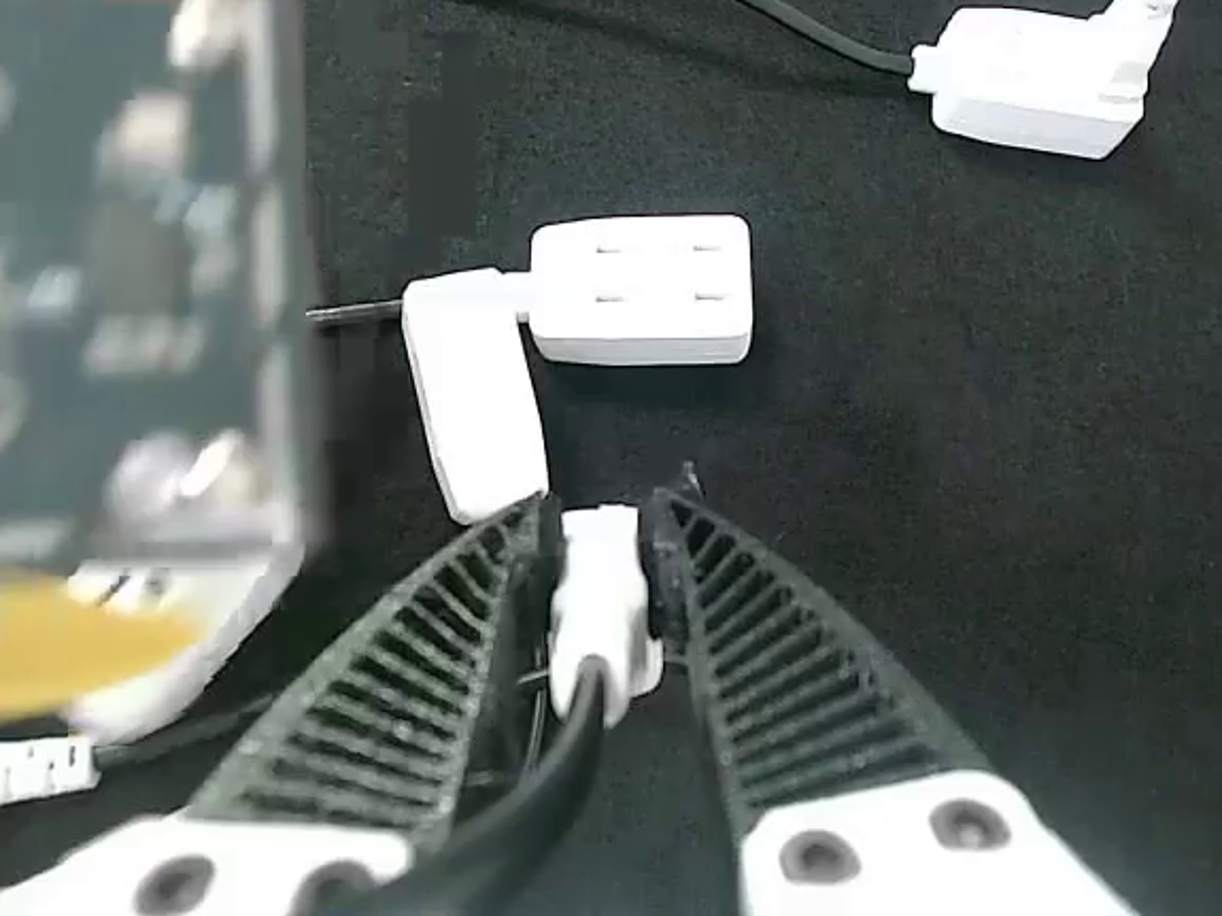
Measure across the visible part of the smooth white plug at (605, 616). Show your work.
Real size: about 1.2 cm
Edges: (551, 616), (647, 616)
Size in pixels = 647 - 551 = 96 px
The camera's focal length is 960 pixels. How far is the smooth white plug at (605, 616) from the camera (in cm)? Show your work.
Depth = focal length * real size / size in pixels = 960 * 1.2 / 96 = 12.0 cm
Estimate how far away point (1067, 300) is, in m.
0.241
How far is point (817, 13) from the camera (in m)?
0.262
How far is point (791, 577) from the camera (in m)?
0.113
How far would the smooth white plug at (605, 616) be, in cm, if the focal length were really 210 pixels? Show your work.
Depth = focal length * real size / size in pixels = 210 * 1.2 / 96 = 2.6 cm
